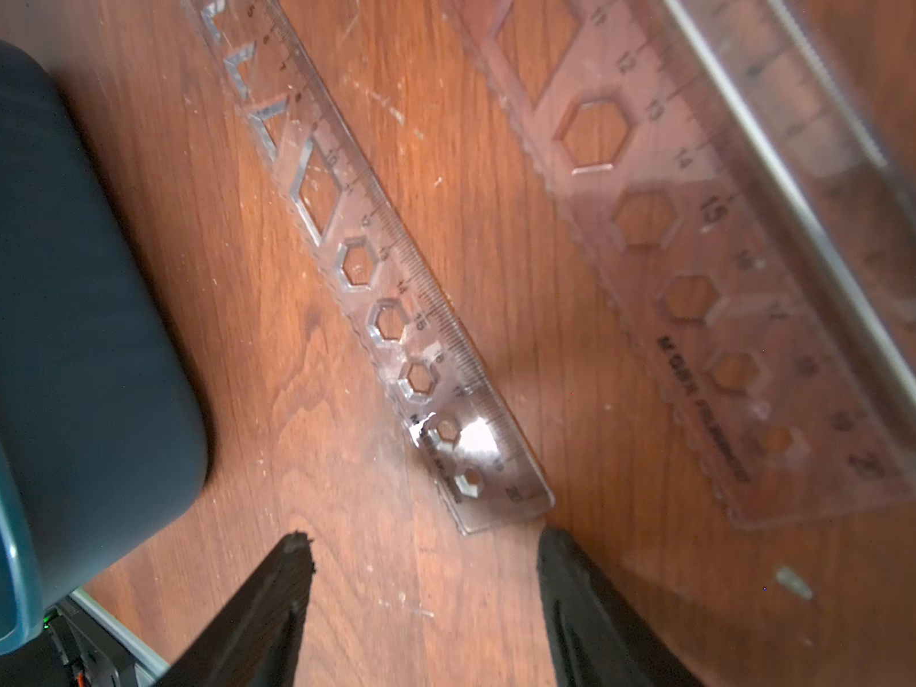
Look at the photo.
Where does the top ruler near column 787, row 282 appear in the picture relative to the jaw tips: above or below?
The top ruler near column 787, row 282 appears above the jaw tips in the picture.
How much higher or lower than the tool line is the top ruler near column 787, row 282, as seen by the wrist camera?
A correction of 0.067 m up.
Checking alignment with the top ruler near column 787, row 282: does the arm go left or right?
Looks like right.
